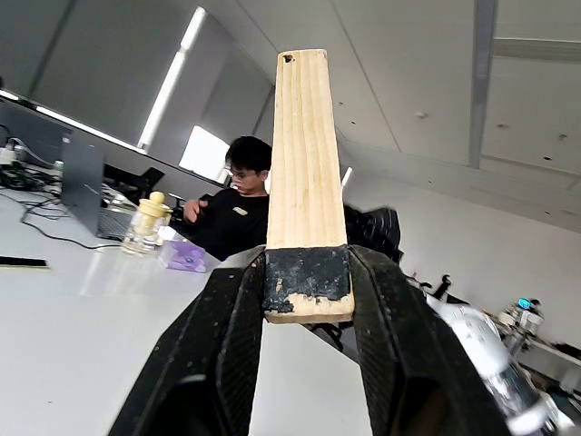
* **sensor-to-spot at column 512, row 365 distance:** 241 millimeters
* **the spot at column 77, row 387 distance to camera:** 318 millimeters
* **camera-to-spot at column 61, row 317 distance:** 417 millimeters
* **which nearer the spot at column 61, row 242 vs the spot at column 135, row 255:** the spot at column 61, row 242
* **the spot at column 158, row 206 depth (from camera):** 771 millimeters
* **range to the spot at column 82, row 290:** 509 millimeters
